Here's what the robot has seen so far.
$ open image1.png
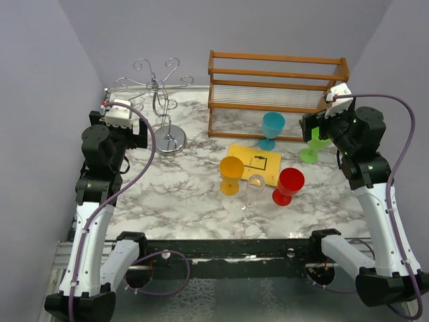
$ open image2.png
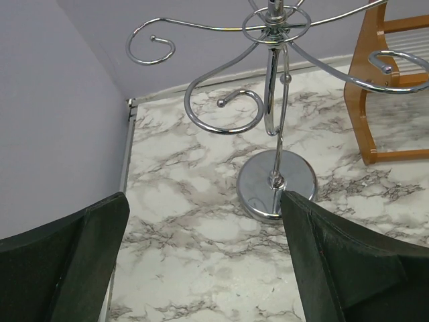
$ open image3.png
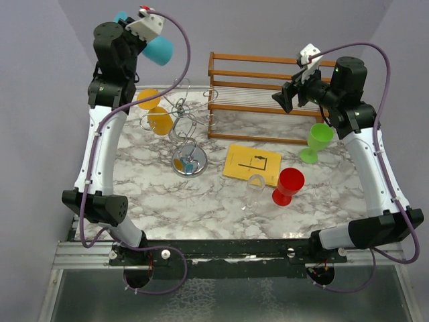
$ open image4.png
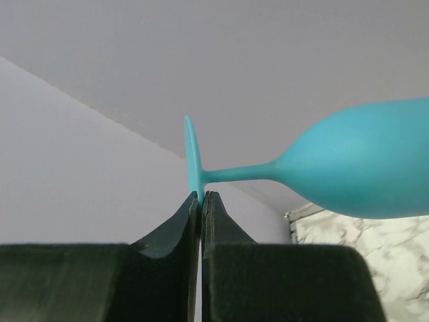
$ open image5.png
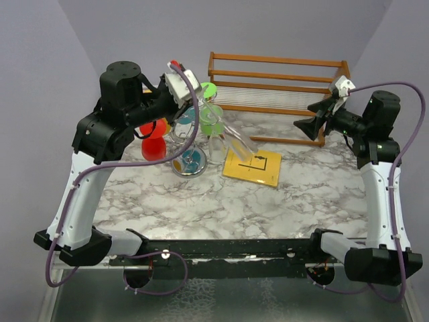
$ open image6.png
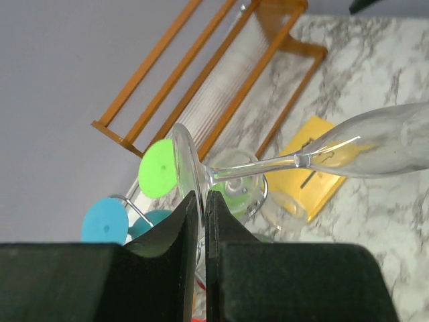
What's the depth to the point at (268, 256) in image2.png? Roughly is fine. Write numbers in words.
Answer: Forty-three centimetres.
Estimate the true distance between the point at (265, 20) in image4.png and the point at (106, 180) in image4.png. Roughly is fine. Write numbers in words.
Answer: Thirty-five centimetres.
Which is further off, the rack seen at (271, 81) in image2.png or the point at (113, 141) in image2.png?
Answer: The point at (113, 141) in image2.png.
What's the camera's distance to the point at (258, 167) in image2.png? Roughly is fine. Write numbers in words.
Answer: Fifty centimetres.
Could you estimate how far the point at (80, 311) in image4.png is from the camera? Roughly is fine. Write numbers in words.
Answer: Three centimetres.
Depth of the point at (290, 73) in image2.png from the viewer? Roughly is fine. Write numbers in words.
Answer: Sixty-three centimetres.
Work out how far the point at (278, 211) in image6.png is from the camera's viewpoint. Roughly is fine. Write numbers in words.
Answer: Fifty-seven centimetres.
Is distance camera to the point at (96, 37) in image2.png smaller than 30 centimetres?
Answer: No.
